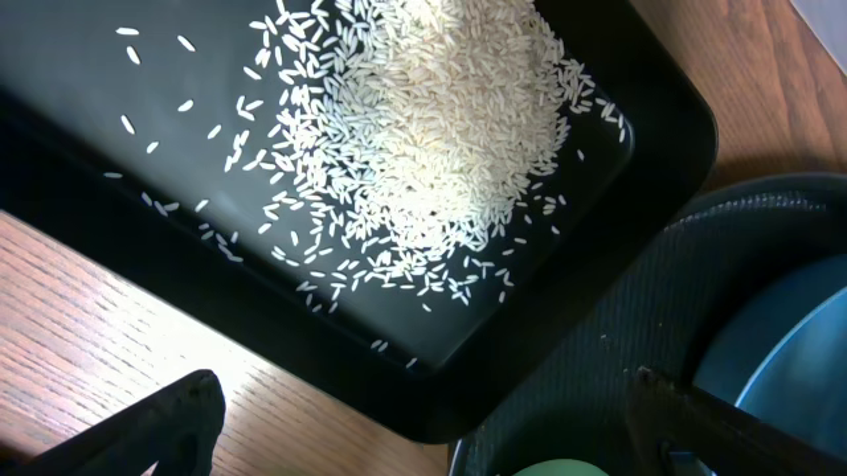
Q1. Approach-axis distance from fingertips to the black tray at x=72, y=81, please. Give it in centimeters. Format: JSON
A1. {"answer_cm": 10}

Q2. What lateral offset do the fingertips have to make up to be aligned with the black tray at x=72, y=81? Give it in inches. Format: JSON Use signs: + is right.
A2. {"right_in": -5}

